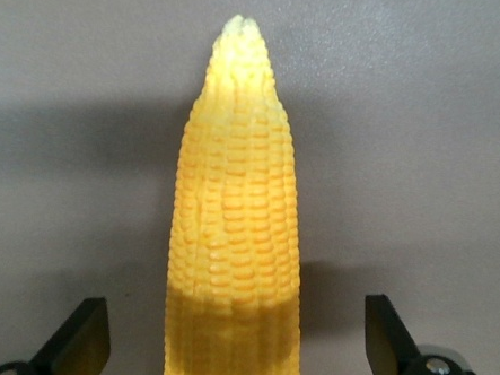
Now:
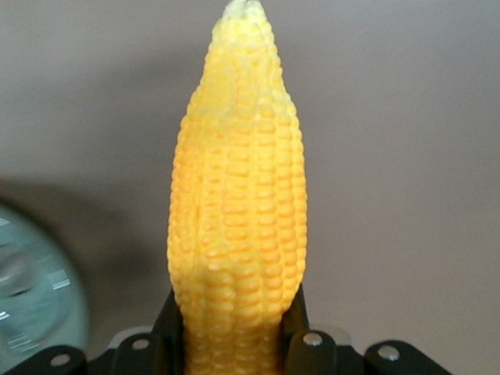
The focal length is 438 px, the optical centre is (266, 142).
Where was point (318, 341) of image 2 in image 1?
on the gripper
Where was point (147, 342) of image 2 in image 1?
on the gripper
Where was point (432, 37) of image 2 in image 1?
[34, 103]
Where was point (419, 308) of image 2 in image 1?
out of view
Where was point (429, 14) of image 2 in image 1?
[25, 53]
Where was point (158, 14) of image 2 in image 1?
out of view
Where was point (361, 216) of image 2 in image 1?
out of view
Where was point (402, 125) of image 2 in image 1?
out of view
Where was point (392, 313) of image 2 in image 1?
out of view
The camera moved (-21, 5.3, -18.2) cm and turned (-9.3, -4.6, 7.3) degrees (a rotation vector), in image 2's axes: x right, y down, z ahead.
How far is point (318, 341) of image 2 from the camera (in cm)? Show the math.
In image 1: it moves with the camera, so can't triangulate
Depth by eye ≈ 11.5 cm
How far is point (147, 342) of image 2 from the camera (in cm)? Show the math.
In image 1: it moves with the camera, so can't triangulate
Depth by eye ≈ 11.6 cm
